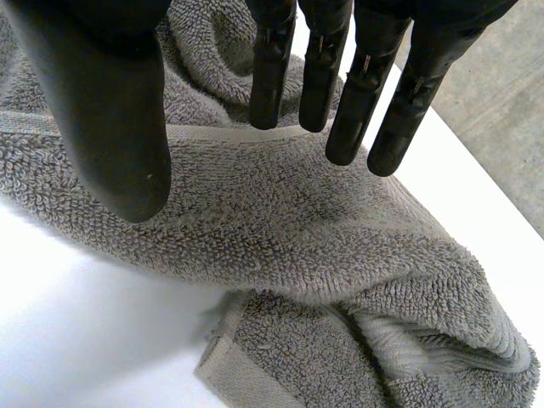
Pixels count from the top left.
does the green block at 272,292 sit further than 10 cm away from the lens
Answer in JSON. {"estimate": null}
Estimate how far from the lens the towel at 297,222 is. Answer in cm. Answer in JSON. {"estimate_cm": 15.8}
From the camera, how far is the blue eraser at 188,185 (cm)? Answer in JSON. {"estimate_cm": null}
